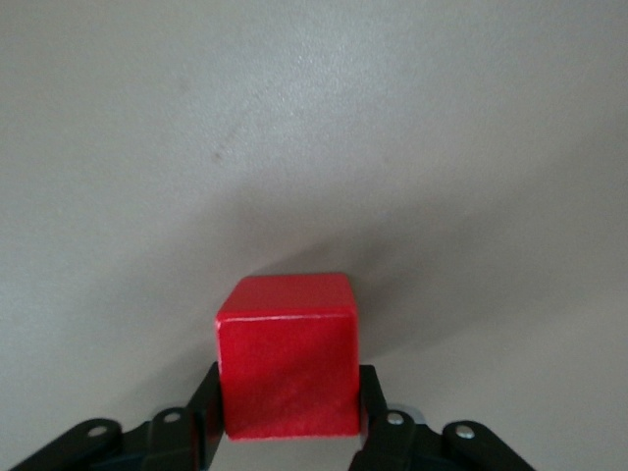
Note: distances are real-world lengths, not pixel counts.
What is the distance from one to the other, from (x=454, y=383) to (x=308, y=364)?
8.8 cm

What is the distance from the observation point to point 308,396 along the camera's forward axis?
134mm

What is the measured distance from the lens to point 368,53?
0.512 ft

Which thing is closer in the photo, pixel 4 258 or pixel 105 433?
pixel 105 433

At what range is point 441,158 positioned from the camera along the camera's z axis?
164mm

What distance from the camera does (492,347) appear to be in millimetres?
179

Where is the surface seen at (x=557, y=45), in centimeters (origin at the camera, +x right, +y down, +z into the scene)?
(10.1, -8.2, 15.8)

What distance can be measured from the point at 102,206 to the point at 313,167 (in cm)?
9.2

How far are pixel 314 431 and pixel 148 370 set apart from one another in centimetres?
8.6

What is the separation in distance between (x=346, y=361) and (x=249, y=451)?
0.089 m

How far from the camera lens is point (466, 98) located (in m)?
0.160

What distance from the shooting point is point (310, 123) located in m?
0.160

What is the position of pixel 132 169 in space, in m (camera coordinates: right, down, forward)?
(-0.078, -0.030, 0.160)

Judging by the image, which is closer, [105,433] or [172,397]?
[105,433]

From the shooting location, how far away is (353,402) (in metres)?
0.134

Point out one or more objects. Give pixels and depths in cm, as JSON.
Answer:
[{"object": "red block", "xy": [287, 354], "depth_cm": 13.1}]

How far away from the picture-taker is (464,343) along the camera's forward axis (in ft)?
0.583

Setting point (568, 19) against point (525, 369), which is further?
point (525, 369)
